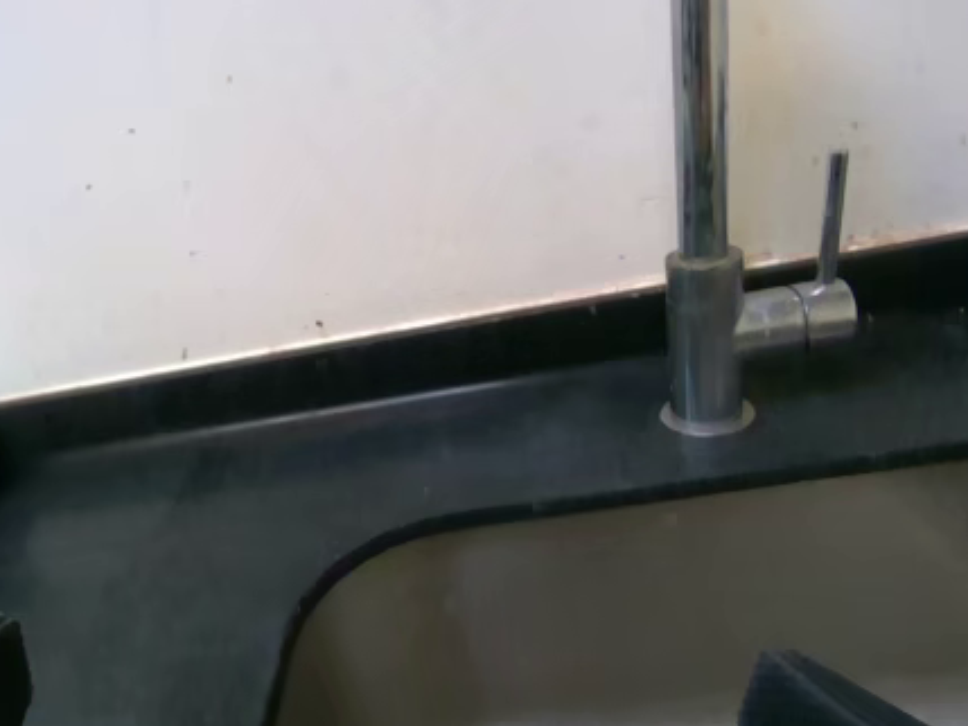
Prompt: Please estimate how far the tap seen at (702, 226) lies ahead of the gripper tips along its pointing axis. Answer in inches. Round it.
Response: 12in

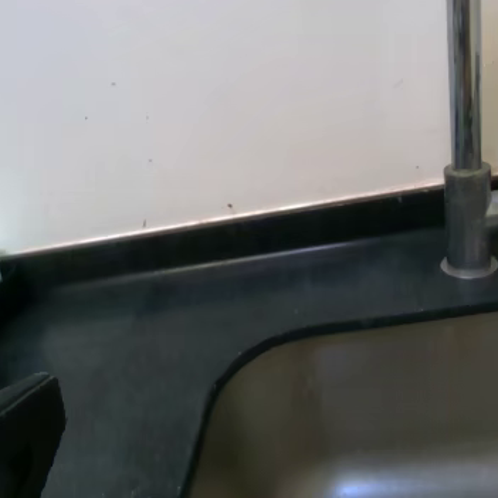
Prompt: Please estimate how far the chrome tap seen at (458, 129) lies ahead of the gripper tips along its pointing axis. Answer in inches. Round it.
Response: 12in

